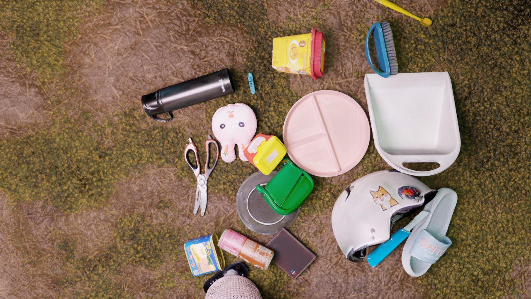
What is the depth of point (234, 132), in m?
0.995
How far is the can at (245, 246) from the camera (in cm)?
102.5
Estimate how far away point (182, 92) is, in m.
0.989
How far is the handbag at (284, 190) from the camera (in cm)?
99.7
